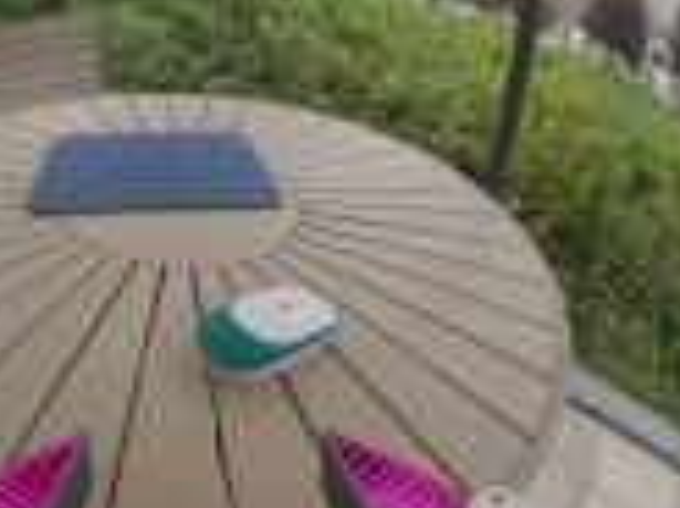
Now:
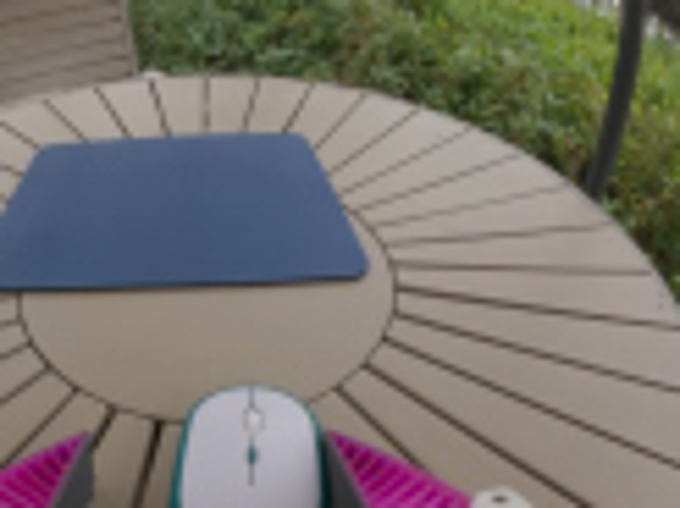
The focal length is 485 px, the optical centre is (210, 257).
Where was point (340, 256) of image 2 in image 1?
[264, 194]
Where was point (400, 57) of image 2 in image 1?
[333, 86]
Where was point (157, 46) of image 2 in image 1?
[109, 75]
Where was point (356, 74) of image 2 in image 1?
[292, 100]
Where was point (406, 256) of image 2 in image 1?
[311, 197]
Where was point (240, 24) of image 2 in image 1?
[186, 56]
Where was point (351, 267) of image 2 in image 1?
[272, 200]
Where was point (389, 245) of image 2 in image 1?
[300, 192]
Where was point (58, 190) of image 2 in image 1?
[74, 161]
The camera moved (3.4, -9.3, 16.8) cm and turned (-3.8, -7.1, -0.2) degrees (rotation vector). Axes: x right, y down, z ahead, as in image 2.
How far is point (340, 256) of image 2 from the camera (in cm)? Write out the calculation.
Match in image 1: (264, 194)
Lens distortion: small
Corrected for the turn = (264, 194) rotated by (3.8, 7.1, 0.2) degrees = (327, 159)
Disparity in y = 159 − 256 = -97 px
Pixels from centre = 159 − 257 = -98 px
Depth = (focal length × move down − pixels from centre × move ahead) ÷ disparity = (485 × (-9.3) − (-98) × 16.8) ÷ (-97) = (-4510.5 − (-1646.4)) ÷ (-97) = -2864.1 ÷ (-97) = 29.5 cm
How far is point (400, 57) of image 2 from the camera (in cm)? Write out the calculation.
Match in image 1: (333, 86)
Lens distortion: too large to triangulate
Estimated depth ≈ 163.4 cm
